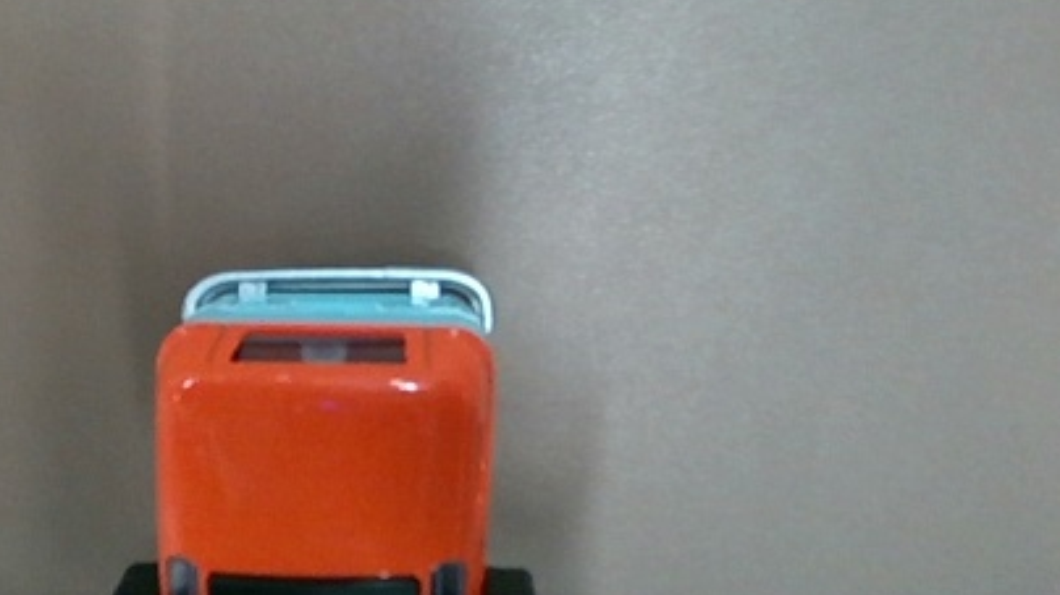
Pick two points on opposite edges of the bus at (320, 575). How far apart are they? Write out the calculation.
Physical span ≈ 4.3 cm
Endpoints: (161, 575), (484, 575)
Span in the image = 484 - 161 = 323 px
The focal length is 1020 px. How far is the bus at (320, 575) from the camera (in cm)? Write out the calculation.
Depth = focal length × physical span / span in the image = 1020 × 4.3 / 323 = 13.6 cm
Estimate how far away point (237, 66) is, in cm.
17.5
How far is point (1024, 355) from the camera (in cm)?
18.4
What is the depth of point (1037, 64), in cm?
17.7
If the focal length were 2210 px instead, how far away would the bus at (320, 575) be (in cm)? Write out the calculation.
Depth = focal length × physical span / span in the image = 2210 × 4.3 / 323 = 29.4 cm
